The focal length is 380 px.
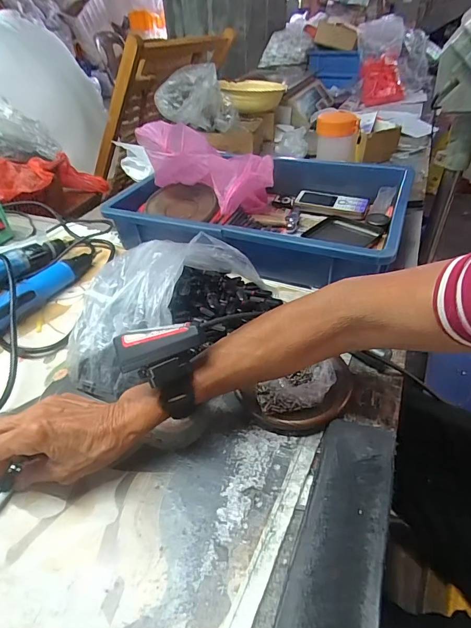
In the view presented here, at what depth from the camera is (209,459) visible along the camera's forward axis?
34.0 cm

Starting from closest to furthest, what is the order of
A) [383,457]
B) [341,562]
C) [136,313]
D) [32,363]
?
[341,562] < [383,457] < [136,313] < [32,363]

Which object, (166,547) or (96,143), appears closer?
(166,547)

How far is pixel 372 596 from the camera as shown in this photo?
0.806 ft

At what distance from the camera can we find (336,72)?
1.337m

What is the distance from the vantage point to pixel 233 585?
265 millimetres

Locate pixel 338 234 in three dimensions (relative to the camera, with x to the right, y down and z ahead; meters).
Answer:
(0.165, -0.128, 0.610)

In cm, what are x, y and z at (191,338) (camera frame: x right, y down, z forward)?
(-3.4, 1.9, 29.5)

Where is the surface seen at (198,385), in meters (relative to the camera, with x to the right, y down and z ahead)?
(-0.030, 0.058, 0.308)

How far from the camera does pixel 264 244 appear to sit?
19.15 inches

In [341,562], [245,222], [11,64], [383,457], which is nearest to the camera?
[341,562]

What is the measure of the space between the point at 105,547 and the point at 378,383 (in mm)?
286

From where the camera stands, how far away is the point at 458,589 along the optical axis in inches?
16.10

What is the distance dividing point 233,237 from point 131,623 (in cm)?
39.9

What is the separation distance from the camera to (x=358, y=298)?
0.925 ft

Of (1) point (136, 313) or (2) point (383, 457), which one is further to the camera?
(1) point (136, 313)

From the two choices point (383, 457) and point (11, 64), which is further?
point (11, 64)

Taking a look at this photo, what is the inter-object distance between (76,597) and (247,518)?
0.430 ft

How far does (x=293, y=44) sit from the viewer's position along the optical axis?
1.404m

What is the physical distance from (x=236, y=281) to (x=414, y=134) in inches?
30.68

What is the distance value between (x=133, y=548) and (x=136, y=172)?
0.683 metres

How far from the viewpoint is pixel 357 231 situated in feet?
1.976

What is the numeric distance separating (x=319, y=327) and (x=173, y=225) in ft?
1.038
